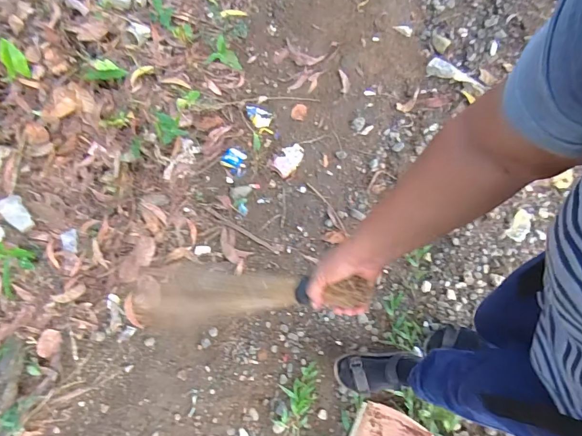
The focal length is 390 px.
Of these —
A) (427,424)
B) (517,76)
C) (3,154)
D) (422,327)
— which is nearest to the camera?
(517,76)

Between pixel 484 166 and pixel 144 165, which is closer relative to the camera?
pixel 484 166

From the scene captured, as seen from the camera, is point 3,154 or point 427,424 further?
point 3,154

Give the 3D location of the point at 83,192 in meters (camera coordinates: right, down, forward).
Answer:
(-0.681, -0.082, 1.248)

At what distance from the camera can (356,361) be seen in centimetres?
102.0

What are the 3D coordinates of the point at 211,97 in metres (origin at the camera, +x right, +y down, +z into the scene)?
(-0.288, -0.434, 1.410)

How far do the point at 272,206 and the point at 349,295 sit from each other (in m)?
0.811

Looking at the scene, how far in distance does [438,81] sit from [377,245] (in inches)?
48.28

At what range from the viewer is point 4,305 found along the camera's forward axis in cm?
110.0

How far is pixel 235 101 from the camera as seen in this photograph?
1424 millimetres

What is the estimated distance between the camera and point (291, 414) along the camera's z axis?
3.504 ft

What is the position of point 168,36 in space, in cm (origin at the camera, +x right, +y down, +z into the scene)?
(-46.5, -68.6, 147.6)

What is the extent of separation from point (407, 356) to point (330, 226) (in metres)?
0.458

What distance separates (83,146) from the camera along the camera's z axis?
4.291 ft

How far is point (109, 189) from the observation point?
1.256 metres

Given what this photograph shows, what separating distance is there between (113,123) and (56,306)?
0.626m

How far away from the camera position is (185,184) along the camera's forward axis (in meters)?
1.309

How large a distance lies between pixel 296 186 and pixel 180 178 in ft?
1.298

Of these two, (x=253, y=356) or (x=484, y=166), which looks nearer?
(x=484, y=166)

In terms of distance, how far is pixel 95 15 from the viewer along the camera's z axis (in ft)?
4.769

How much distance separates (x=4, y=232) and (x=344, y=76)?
4.220 feet

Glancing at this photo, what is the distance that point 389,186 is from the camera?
134.4cm

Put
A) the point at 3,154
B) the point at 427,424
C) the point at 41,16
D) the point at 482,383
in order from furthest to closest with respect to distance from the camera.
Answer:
the point at 41,16
the point at 3,154
the point at 427,424
the point at 482,383
